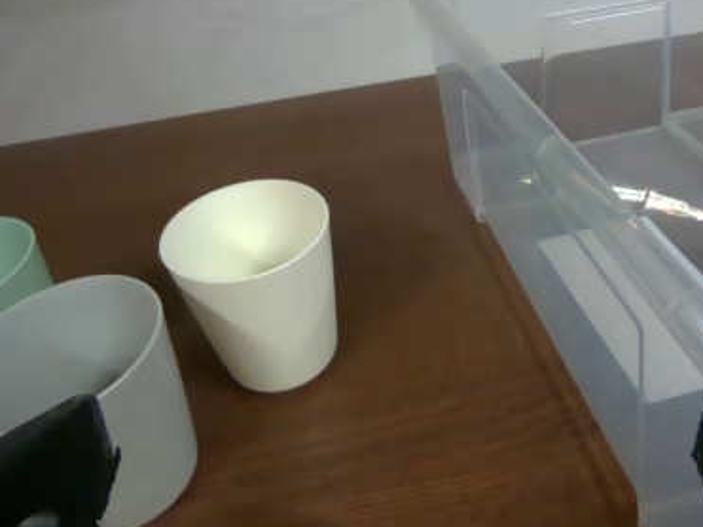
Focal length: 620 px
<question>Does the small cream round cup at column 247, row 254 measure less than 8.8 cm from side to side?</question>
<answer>yes</answer>
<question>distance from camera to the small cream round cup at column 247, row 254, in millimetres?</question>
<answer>It's roughly 321 mm from the lens.</answer>
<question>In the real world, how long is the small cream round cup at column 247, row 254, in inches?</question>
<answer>It's 3.9 in long.</answer>
